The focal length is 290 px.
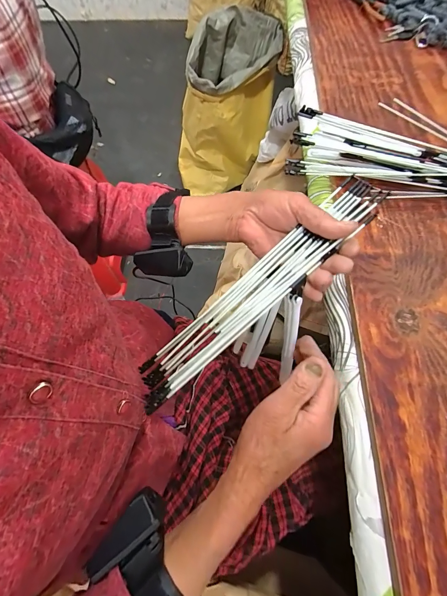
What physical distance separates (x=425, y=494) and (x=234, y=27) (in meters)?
1.41

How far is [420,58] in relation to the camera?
0.59 m

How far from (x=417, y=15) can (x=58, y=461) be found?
1.00 m

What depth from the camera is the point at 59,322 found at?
0.614 feet

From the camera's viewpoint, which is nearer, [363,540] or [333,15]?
[363,540]

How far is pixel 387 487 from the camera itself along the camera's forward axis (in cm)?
26.9

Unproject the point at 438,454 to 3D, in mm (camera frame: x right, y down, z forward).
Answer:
(206, 150, 279)

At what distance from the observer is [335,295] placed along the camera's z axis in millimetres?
367

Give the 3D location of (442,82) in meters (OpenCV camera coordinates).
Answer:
(0.425, -0.418, 0.565)

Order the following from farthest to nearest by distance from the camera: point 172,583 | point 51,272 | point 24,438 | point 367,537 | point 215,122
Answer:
point 215,122 > point 367,537 > point 172,583 > point 51,272 > point 24,438

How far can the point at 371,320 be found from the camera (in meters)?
0.34

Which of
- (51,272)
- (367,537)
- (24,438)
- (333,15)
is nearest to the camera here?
(24,438)

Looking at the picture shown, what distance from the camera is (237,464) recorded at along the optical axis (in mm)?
238

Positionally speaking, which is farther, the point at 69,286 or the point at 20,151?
the point at 20,151

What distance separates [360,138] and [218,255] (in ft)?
3.03

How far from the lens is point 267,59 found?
1045mm

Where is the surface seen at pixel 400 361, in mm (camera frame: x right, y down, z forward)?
(192, 69, 317)

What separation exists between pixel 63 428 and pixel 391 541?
0.934ft

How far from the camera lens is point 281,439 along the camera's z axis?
23.2 centimetres

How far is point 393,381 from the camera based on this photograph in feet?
1.01

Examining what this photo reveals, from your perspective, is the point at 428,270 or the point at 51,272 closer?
the point at 51,272

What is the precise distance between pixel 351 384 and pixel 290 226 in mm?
187

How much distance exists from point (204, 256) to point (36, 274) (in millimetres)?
1149
